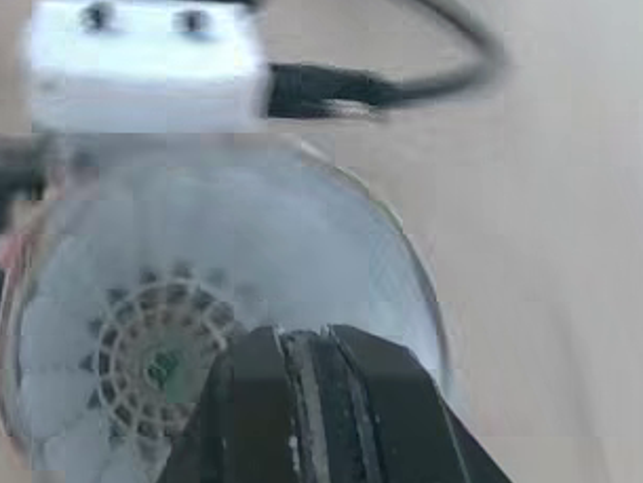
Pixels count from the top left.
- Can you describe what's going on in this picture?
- A dark gripper reaches in from the bottom of the view, over a pale, round dish or bowl with a ringed pattern in it. Above the dish is a white box-like object with a thick black cable coming out of its right side. Everything rests on or above a plain, light beige surface, and the picture is quite blurry.
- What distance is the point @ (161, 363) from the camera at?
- 5.3 inches, roughly.
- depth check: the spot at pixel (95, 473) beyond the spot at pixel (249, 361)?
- Yes.
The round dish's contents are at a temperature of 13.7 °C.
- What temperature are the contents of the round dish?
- 13.7 °C
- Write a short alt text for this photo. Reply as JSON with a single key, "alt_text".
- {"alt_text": "Blurry close-up of dark gripper jaws over a pale round dish, with a white box and a black cable on a light surface."}
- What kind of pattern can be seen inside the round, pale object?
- It has a circular pattern of rings and small dark shapes spreading out around a greenish centre.
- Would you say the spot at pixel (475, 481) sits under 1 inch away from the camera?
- No.
